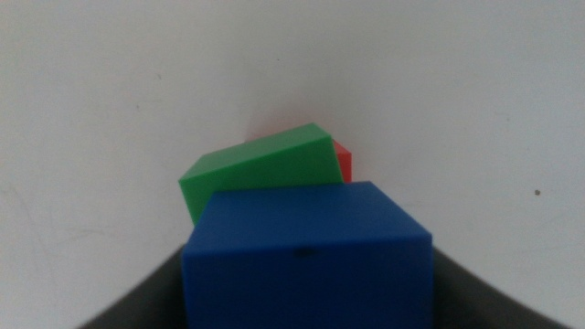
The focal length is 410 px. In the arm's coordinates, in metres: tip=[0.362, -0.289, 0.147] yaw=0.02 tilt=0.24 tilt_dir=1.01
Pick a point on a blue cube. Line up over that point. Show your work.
Blue cube: pixel (306, 260)
Spot straight below the gripper: (305, 271)
Offset right in the picture ≈ -0.003 m
Offset up in the picture ≈ 0.014 m
Picture right, in the arm's axes = (cos(yaw), sin(yaw)) = (cos(0.02), sin(0.02)) = (1.000, 0.020)
Picture up, in the arm's axes = (-sin(yaw), cos(yaw)) = (-0.020, 1.000)
Move = offset right × picture right + offset up × picture up = -0.003 × (1.000, 0.020) + 0.014 × (-0.020, 1.000) = (-0.003, 0.014) m
Target = tip + move = (0.362, -0.289) + (-0.003, 0.014) = (0.359, -0.275) m
Length of the move = √((-0.003)² + 0.014²) = 0.014 m
Lined up to begin with (within 0.02 m)? 0.014 < 0.02, so yes
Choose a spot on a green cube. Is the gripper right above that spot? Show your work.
Green cube: pixel (260, 169)
Spot straight below the gripper: (305, 271)
Offset right in the picture ≈ -0.010 m
Offset up in the picture ≈ 0.027 m
Picture right, in the arm's axes = (cos(yaw), sin(yaw)) = (cos(0.02), sin(0.02)) = (1.000, 0.020)
Picture up, in the arm's axes = (-sin(yaw), cos(yaw)) = (-0.020, 1.000)
Move = offset right × picture right + offset up × picture up = -0.010 × (1.000, 0.020) + 0.027 × (-0.020, 1.000) = (-0.011, 0.027) m
Target = tip + move = (0.362, -0.289) + (-0.011, 0.027) = (0.351, -0.262) m
Length of the move = √((-0.011)² + 0.027²) = 0.029 m
Lined up (within 0.02 m)? 0.029 ≥ 0.02, so no
